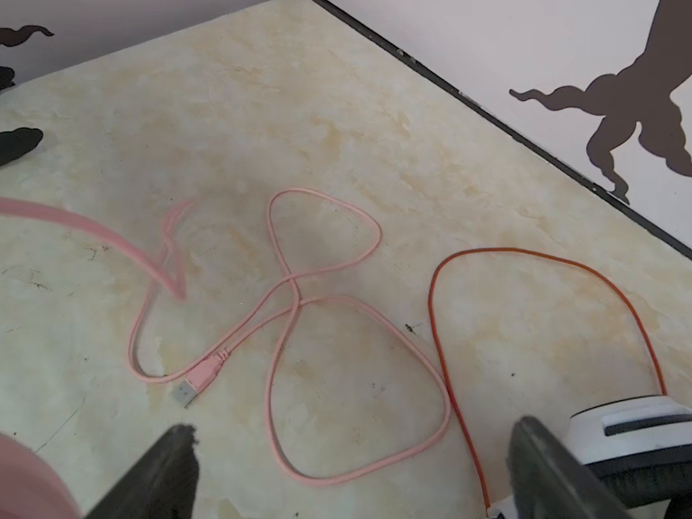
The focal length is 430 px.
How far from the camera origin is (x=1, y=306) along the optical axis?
1.251 feet

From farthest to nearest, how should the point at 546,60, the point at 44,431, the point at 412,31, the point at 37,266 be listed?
the point at 412,31 → the point at 546,60 → the point at 37,266 → the point at 44,431

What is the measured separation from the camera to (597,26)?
45.3cm

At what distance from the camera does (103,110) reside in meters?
0.515

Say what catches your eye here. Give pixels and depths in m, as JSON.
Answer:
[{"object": "USB plug", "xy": [190, 390], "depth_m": 0.358}]

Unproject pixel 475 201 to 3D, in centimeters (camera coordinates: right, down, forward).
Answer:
(14.7, -6.4, 48.7)

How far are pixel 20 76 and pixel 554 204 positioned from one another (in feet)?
2.382

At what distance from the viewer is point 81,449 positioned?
333 millimetres

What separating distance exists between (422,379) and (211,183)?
0.942 feet

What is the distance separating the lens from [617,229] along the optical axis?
0.482 meters

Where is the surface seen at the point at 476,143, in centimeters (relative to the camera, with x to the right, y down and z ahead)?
(16.6, -14.1, 53.8)

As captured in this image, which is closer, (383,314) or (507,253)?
(383,314)

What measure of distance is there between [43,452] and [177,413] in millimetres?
90

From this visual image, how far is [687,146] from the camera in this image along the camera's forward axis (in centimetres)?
45.6

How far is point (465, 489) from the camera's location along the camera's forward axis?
1.113 feet

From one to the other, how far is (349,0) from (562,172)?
0.431m

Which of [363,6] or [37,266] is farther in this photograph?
[363,6]

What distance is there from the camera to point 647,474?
0.876 ft
